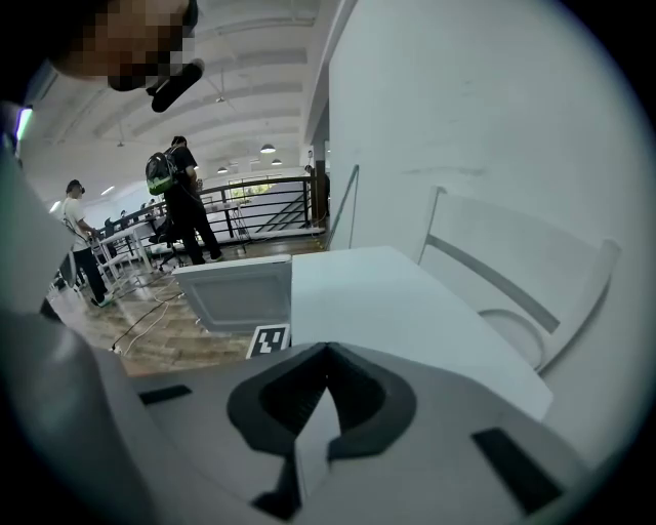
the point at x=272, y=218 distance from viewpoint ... 241.9 centimetres.
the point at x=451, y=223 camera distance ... 26.1 centimetres.
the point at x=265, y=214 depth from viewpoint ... 233.9 centimetres.
